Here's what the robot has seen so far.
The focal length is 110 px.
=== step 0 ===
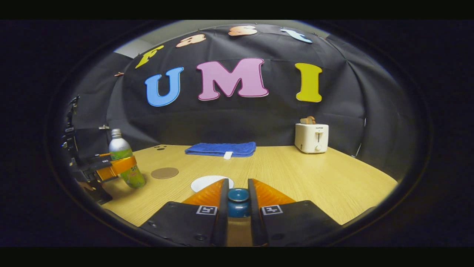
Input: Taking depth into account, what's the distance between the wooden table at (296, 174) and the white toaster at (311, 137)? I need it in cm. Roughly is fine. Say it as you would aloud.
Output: twenty-four centimetres
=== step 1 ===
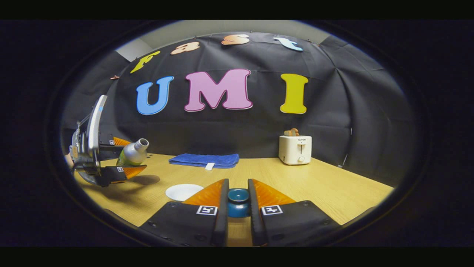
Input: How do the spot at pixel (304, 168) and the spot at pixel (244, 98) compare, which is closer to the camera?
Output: the spot at pixel (304, 168)
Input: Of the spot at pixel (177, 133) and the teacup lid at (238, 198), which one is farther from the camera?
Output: the spot at pixel (177, 133)
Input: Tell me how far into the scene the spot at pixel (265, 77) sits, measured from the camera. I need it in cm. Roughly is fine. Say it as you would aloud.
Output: forty-eight centimetres
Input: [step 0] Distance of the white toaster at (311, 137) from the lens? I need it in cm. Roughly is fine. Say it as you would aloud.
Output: forty centimetres
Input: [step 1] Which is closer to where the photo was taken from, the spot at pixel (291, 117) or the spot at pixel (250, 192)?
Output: the spot at pixel (250, 192)
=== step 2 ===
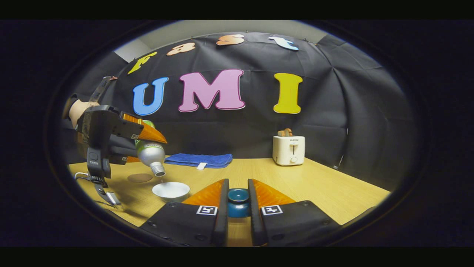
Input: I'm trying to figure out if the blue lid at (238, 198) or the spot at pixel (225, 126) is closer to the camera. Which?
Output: the blue lid at (238, 198)
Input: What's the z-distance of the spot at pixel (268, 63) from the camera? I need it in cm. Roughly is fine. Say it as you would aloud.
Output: forty-four centimetres
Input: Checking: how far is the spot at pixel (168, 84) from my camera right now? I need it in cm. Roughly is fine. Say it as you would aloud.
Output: forty-seven centimetres
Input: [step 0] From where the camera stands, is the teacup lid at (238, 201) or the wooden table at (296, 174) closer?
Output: the teacup lid
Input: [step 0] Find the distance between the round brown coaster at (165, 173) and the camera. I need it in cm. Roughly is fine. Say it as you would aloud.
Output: twenty-eight centimetres
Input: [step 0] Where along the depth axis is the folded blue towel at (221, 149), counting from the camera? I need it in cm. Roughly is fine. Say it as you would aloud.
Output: fifty-four centimetres
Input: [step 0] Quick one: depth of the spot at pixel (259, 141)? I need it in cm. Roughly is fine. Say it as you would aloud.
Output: sixty-two centimetres
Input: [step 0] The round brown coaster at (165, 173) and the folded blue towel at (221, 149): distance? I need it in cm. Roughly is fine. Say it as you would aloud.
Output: thirty-one centimetres
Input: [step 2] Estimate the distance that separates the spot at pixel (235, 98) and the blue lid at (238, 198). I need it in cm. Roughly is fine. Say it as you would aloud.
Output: fifty-three centimetres
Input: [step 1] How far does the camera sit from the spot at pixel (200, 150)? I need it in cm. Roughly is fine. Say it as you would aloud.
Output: sixty-two centimetres
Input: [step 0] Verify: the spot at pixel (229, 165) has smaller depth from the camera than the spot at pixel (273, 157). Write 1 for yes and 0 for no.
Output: 1
